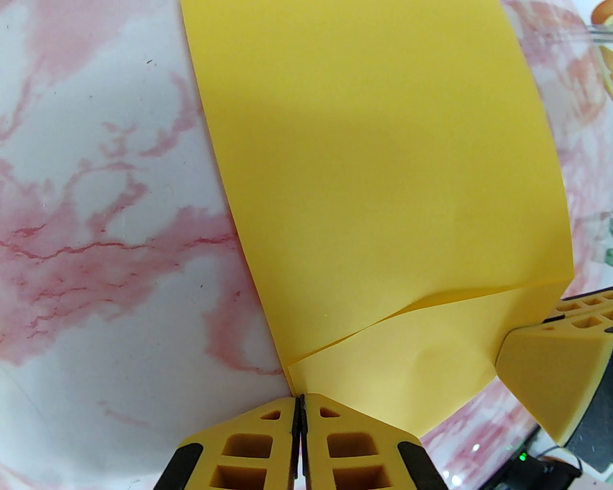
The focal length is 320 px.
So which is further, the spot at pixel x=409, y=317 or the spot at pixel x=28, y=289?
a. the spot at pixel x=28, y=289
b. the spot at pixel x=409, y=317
b

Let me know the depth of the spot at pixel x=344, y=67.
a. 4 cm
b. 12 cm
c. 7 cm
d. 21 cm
c

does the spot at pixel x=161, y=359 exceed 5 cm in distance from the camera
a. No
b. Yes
b

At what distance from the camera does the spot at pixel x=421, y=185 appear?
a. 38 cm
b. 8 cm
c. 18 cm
b

